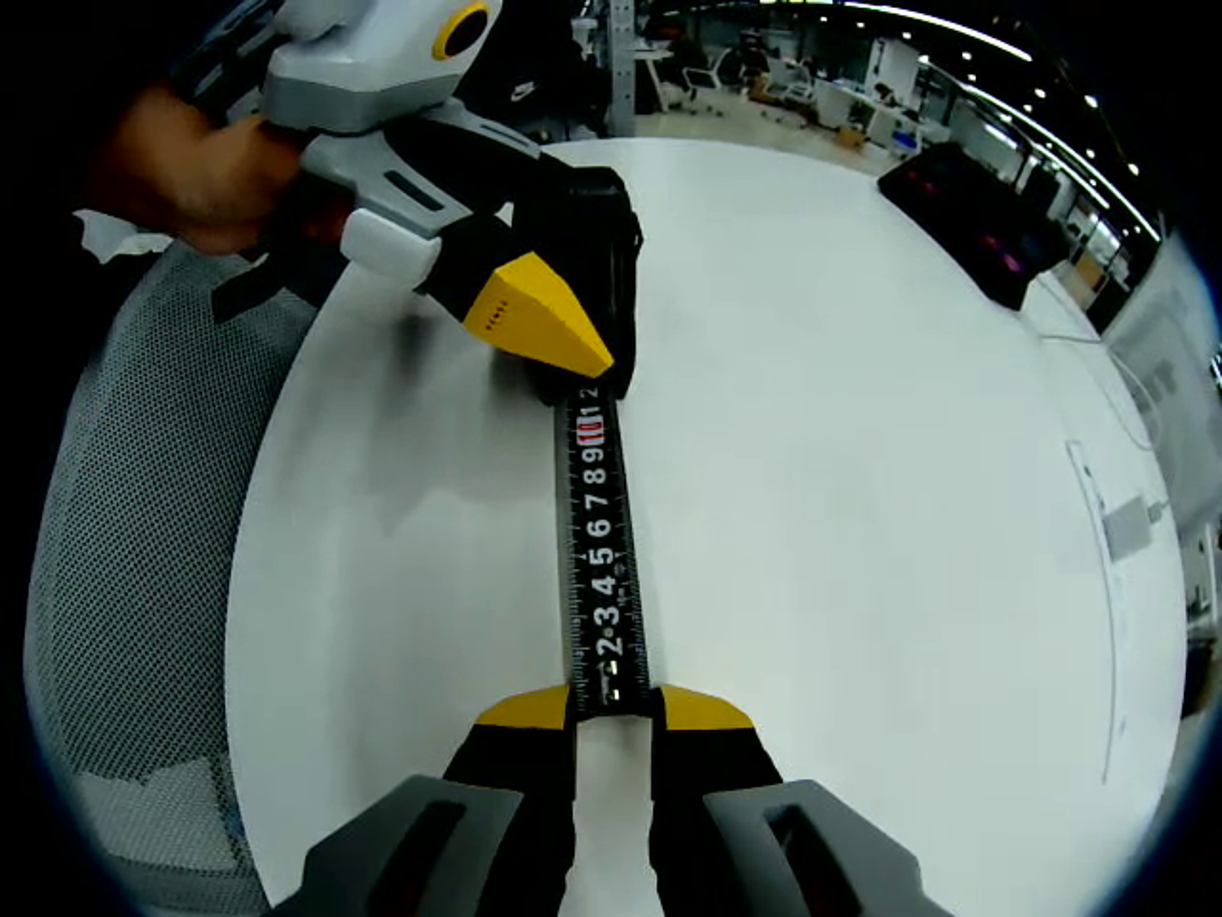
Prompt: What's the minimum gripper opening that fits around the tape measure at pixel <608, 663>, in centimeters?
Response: ~2.2 cm.

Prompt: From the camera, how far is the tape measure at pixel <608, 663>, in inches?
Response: ~4.3 in.

